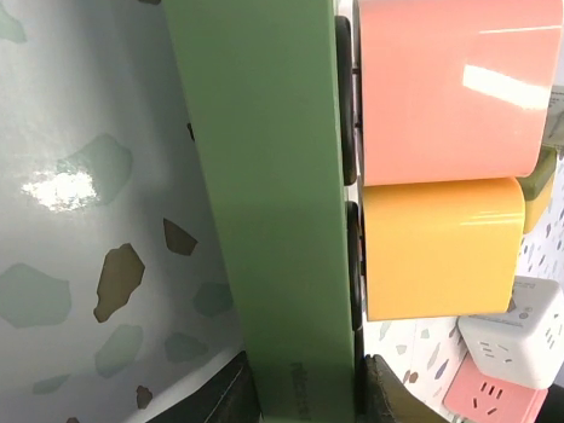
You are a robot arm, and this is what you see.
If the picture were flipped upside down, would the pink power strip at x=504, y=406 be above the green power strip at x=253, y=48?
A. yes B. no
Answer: A
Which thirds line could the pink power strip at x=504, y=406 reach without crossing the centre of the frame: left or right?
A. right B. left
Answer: A
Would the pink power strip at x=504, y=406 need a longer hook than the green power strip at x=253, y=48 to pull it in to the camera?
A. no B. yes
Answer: B
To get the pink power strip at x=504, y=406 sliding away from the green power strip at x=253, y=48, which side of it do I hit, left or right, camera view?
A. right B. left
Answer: B
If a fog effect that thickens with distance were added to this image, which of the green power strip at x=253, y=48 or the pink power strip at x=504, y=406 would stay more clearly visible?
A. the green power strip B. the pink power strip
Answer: A
